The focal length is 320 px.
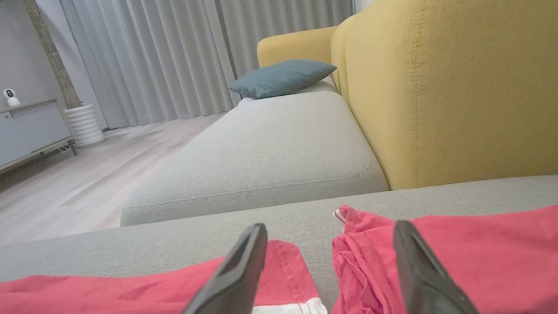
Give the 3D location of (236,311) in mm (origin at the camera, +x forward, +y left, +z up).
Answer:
(78, 11, -39)

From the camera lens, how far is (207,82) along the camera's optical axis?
3.884 meters

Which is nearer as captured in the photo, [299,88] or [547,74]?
[547,74]

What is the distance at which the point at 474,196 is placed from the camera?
358 millimetres

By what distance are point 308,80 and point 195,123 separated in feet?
6.923

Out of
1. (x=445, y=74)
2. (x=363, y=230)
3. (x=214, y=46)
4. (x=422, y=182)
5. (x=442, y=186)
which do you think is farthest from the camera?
(x=214, y=46)

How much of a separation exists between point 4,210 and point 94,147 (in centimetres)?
140.1

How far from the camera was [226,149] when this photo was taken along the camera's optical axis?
2.603ft

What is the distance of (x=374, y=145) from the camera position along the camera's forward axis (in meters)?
0.771

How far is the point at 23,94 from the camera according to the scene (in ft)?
10.142

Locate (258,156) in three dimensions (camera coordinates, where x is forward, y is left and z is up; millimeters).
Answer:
(713, 44, -1)

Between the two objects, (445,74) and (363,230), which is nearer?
(363,230)

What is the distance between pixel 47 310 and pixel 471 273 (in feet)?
0.923

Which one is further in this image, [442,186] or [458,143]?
[458,143]

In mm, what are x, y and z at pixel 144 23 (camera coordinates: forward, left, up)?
(3759, 1389, 1375)

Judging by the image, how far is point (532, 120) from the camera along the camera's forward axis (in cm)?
45.8

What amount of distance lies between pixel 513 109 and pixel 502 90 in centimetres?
3.7

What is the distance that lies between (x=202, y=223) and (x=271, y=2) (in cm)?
358.4

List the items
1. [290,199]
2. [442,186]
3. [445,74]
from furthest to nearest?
[290,199], [445,74], [442,186]

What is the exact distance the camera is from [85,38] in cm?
384.9

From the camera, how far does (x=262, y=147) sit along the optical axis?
2.464ft

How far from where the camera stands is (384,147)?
0.657m

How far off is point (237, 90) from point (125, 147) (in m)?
1.536
